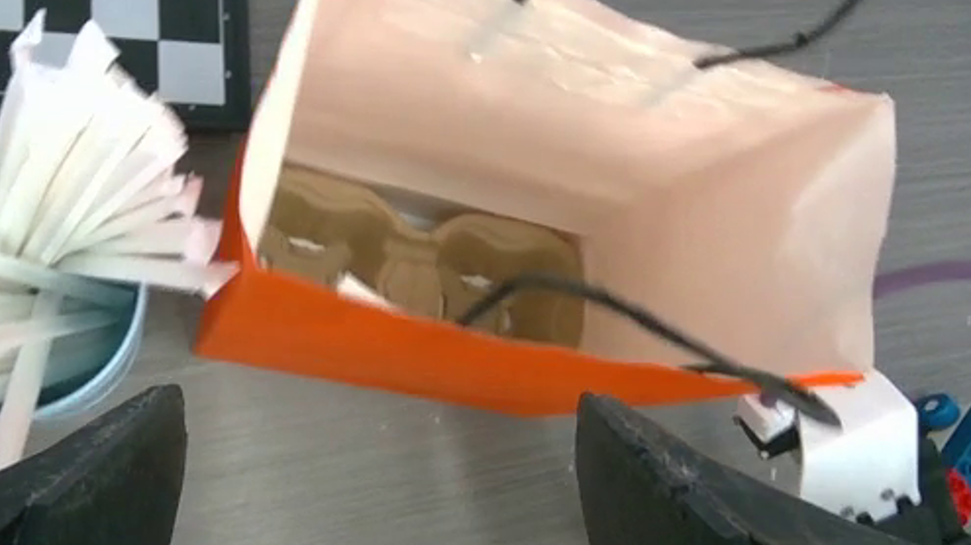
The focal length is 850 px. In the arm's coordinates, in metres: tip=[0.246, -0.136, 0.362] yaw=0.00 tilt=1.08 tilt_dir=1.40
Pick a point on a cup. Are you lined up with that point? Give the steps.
Cup: pixel (77, 393)
Where the gripper would land if lowered straight down: (194, 440)
Gap right in the image ≈ -0.058 m
Gap up in the image ≈ 0.015 m
Image right, in the arm's axes = (cos(yaw), sin(yaw)) = (cos(0.00), sin(0.00)) = (1.000, 0.000)
Image up, in the arm's axes = (-sin(yaw), cos(yaw)) = (0.000, 1.000)
Move = gap right * image right + gap up * image up = -0.058 * (1.000, 0.000) + 0.015 * (0.000, 1.000) = (-0.058, 0.015) m
Target = tip + move = (0.246, -0.136) + (-0.058, 0.015) = (0.188, -0.121) m
Length of the move = sqrt((-0.058)^2 + 0.015^2) = 0.060 m
Lined up (within 0.02 m)? 0.060 >= 0.02, so no
